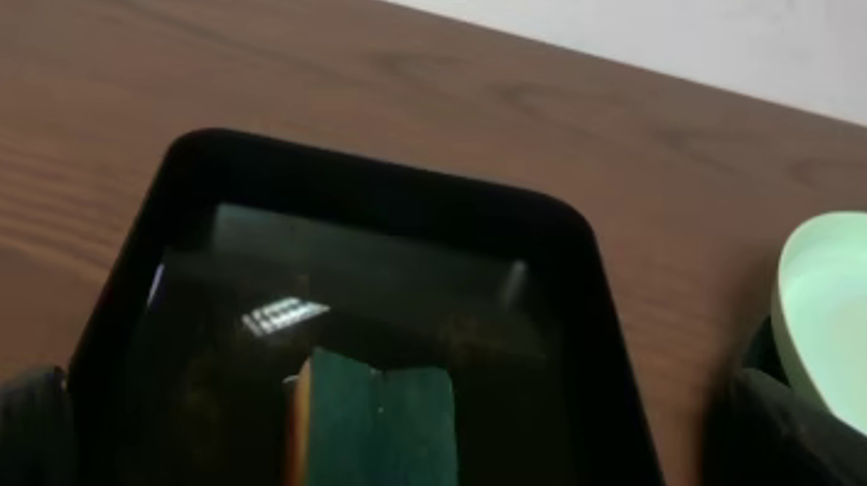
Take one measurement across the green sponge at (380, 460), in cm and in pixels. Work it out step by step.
Actual size ≈ 5.2 cm
Edges: (291, 460), (455, 460)
Size in the image = 455 − 291 = 164 px
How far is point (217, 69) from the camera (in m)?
0.473
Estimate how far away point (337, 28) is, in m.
0.556
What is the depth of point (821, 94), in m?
0.608
